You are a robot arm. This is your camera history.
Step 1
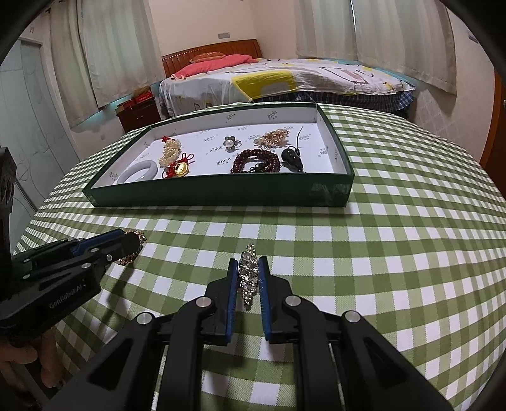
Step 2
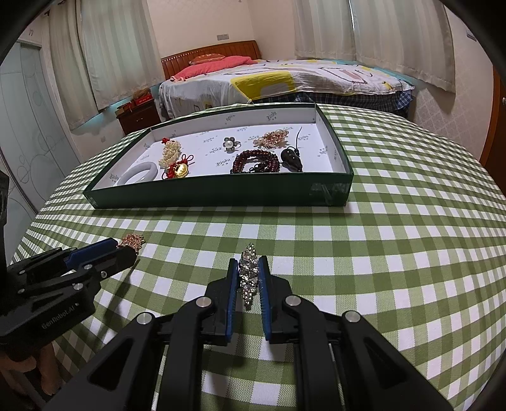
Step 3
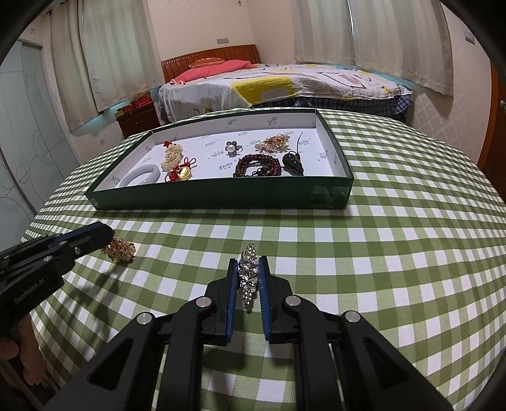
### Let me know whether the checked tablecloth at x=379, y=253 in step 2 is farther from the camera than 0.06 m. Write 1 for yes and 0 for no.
1

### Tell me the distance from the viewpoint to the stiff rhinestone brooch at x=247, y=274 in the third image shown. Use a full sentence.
Seen from the camera, the stiff rhinestone brooch at x=247, y=274 in the third image shown lies at a depth of 0.116 m.

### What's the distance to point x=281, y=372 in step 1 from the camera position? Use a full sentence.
Seen from the camera, point x=281, y=372 in step 1 lies at a depth of 0.079 m.

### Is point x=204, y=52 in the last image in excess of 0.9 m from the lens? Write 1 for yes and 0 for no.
1

